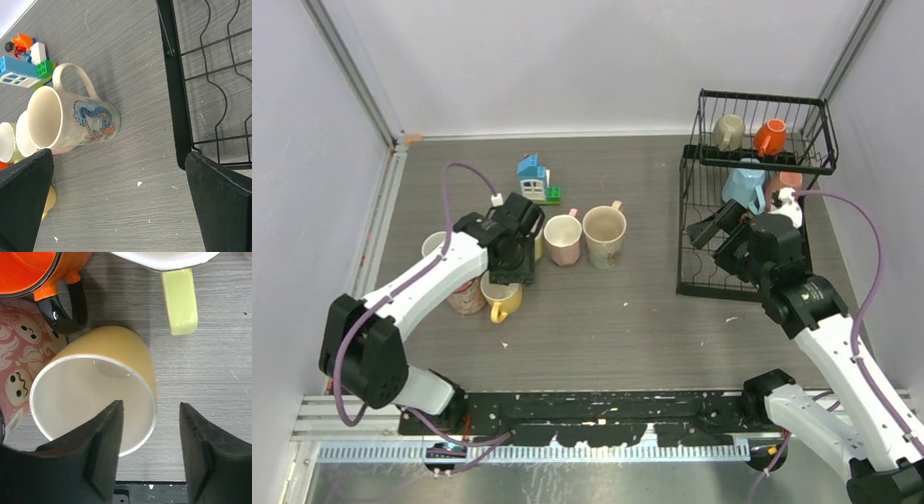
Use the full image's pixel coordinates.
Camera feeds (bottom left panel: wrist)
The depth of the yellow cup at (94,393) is 21.8 centimetres.
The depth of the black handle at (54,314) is 14.9 centimetres.
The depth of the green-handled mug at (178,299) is 11.0 centimetres.
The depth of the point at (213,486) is 6.6 centimetres.
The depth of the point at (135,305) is 21.2 centimetres.
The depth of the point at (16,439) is 31.1 centimetres.
